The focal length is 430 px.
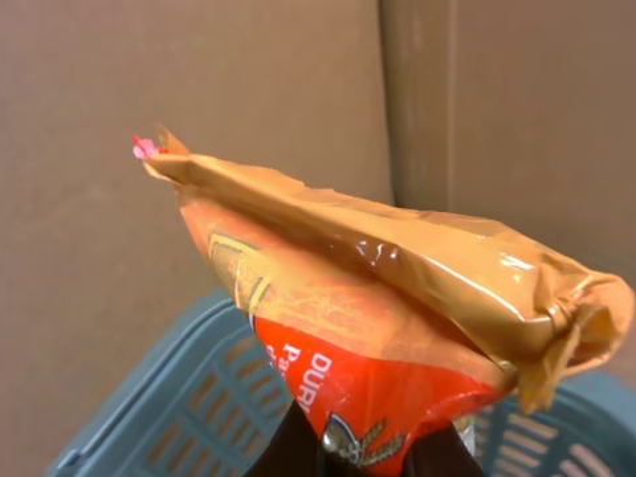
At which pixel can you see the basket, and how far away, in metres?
(150,418), 0.273 metres

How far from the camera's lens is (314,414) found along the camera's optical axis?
0.223ft

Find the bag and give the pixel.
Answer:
[382,312]

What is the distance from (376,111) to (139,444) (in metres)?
0.495

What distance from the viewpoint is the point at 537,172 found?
1.675 feet

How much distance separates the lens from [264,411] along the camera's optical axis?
358mm

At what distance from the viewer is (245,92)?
0.405 m

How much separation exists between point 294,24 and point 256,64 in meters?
0.067

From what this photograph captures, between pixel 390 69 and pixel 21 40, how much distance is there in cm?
41.8

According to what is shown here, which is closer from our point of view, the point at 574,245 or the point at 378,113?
the point at 574,245

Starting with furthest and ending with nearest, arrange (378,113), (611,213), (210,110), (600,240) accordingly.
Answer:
(378,113), (600,240), (611,213), (210,110)

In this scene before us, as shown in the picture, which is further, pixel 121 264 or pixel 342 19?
pixel 342 19

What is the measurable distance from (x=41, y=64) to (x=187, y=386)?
219 millimetres

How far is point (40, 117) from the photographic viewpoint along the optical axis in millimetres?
280

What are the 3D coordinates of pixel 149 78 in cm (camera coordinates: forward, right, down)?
(32.8, -12.3, -11.8)

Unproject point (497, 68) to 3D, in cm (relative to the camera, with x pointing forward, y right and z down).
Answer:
(46.8, 20.3, -19.2)

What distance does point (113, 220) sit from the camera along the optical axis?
0.340m

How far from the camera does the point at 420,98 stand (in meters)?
0.562

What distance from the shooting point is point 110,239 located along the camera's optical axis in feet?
1.122
